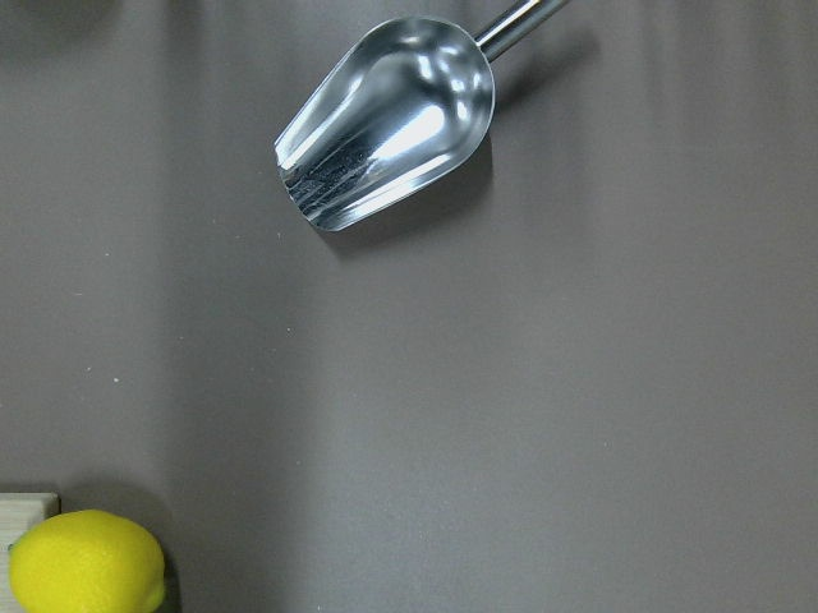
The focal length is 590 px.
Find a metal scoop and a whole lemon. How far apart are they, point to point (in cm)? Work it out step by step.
Metal scoop: pixel (399, 114), depth ≈ 35.6 cm
Whole lemon: pixel (83, 561), depth ≈ 33.3 cm
Offset across the image ≈ 31.5 cm
Depth offset = 35.6 − 33.3 = 2.3 cm
Total distance = √(offset across the image² + depth offset²) = √(31.5² + 2.3²) = 31.6 cm
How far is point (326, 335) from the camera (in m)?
0.385
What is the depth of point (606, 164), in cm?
38.3
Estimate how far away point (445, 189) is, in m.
0.385
